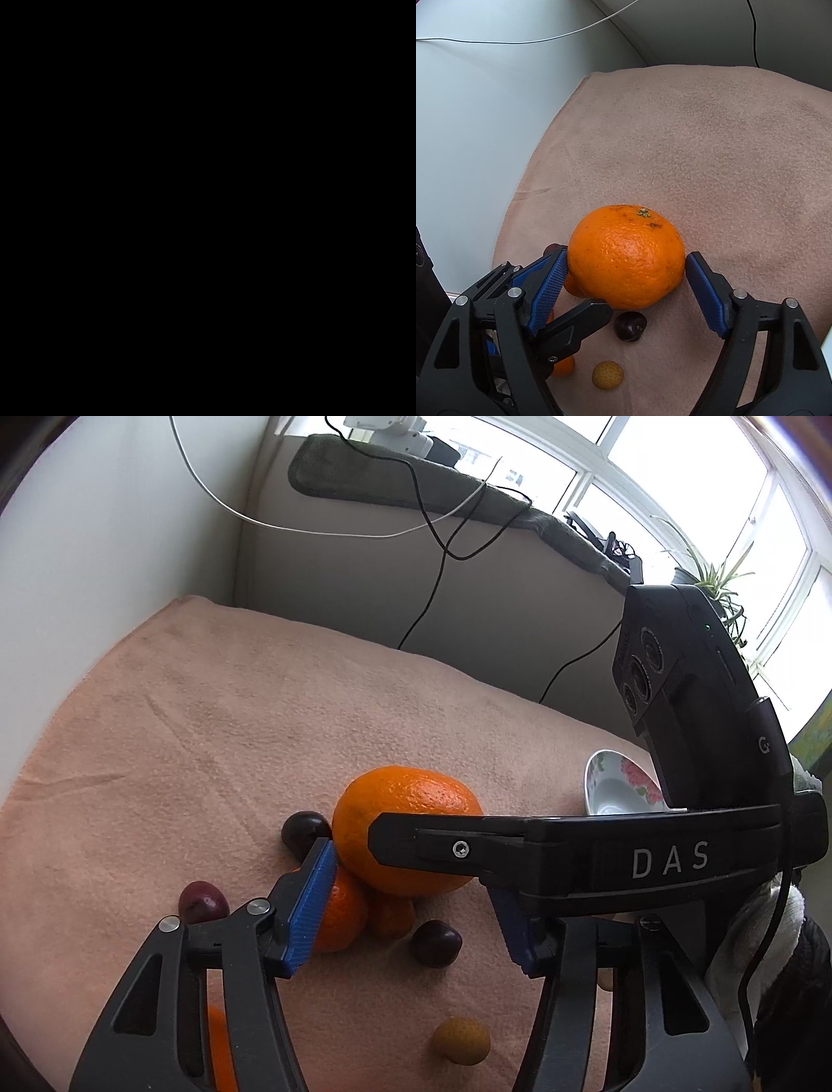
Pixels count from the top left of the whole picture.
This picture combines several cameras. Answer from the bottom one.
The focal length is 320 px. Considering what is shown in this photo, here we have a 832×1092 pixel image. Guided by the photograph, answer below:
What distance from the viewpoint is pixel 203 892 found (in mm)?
104

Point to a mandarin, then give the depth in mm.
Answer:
(340, 913), 113 mm

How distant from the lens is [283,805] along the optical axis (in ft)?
0.528

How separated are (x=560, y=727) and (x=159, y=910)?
0.371 metres

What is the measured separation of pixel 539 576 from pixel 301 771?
1.226 feet

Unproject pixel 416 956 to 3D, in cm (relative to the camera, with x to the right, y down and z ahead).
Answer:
(0.3, 9.1, 13.0)

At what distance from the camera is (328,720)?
0.208 m

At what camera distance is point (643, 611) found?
8.1 cm

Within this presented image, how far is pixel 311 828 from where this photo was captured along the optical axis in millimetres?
141

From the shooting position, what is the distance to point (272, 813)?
0.156 m

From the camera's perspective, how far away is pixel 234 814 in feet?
0.482

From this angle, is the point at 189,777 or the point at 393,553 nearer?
the point at 189,777

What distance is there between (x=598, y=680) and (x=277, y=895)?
0.542m

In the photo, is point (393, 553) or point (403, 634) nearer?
point (393, 553)

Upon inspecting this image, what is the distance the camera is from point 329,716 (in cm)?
21.0

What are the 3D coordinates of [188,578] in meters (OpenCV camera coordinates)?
(-0.234, -0.194, 0.235)

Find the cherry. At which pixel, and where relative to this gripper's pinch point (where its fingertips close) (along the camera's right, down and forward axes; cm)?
(437,942), offset (1.3, 4.7, -0.1)

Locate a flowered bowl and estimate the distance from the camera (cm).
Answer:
(618, 788), 26.9 cm

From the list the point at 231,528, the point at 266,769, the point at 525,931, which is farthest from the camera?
the point at 231,528

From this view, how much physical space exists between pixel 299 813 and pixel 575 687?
482 mm
